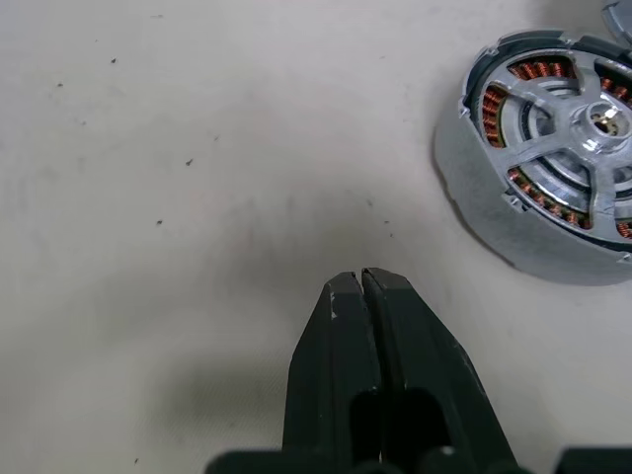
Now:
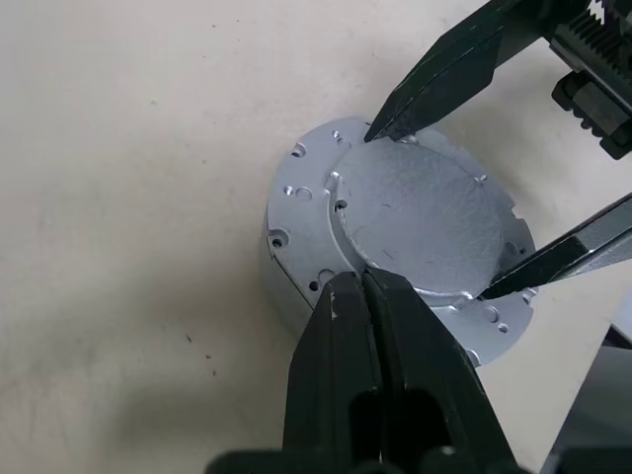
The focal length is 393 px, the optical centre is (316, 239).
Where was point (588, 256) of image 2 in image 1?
out of view
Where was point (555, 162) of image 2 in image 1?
out of view
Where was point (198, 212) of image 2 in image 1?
[393, 98]
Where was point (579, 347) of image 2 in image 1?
out of view
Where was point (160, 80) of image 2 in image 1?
out of view
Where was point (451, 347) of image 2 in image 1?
on the gripper
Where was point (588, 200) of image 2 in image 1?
out of view
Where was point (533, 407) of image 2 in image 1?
out of view
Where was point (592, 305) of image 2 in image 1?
out of view
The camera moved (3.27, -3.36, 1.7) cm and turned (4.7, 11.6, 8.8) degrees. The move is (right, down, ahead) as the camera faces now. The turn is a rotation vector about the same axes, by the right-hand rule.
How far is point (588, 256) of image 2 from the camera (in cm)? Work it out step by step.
Match in image 1: out of view, so can't triangulate
Depth: about 9.7 cm
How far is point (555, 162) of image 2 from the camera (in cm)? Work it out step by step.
Match in image 1: out of view, so can't triangulate
Depth: about 21.4 cm
